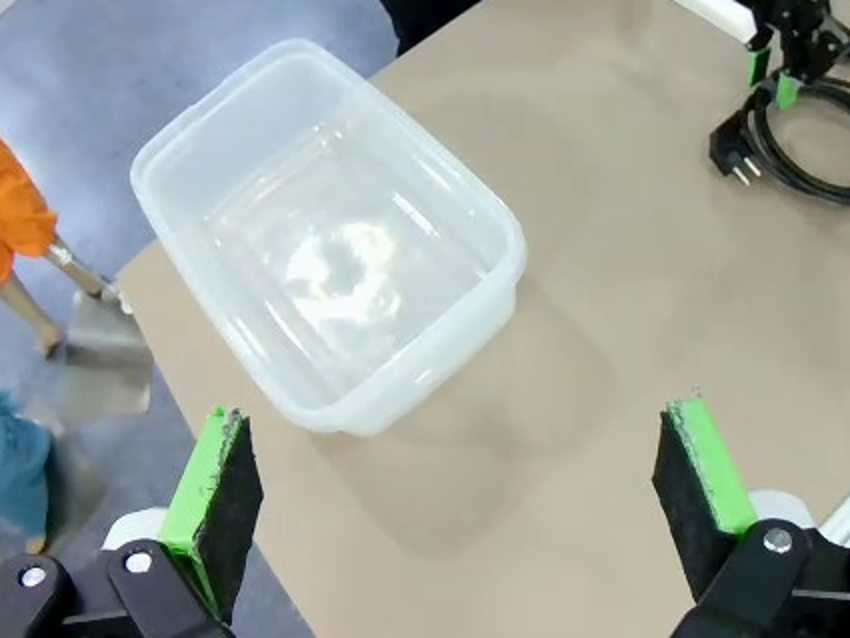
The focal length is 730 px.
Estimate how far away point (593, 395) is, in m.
0.54
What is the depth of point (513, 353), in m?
0.57
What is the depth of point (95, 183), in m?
2.11
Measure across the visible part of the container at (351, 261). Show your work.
Physical span ≈ 21.4 cm
Edge pixels: (216, 327), (440, 144)
Span in pixels = √((440 - 216)² + (327 - 144)²) = 289 px
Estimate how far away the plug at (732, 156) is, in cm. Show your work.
Physical span ≈ 5.2 cm
Edge pixels: (724, 123), (739, 181)
Span in pixels = √((739 - 724)² + (181 - 123)²) = 60 px
Depth = focal length × physical span / span in pixels = 730 × 5.2 / 60 = 63.3 cm
